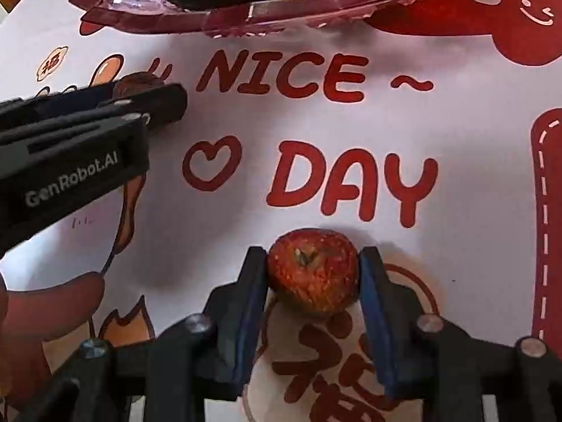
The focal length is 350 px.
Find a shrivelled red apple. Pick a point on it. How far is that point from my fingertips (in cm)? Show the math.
Where the fingertips would meet: pixel (315, 261), depth: about 12.9 cm
Shrivelled red apple: pixel (312, 263), depth: about 10.6 cm
Forward = object depth - fingertip depth = 10.6 - 12.9 = -2.3 cm
Right of the fingertips: about -0.1 cm
Down from the fingertips: about -0.6 cm
Straight-line distance = sqrt(forward^2 + right^2 + down^2) = sqrt((-2.3)^2 + (-0.1)^2 + (-0.6)^2) = 2.4 cm
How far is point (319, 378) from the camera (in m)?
0.112
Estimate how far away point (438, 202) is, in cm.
13.7
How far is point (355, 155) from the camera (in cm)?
15.2
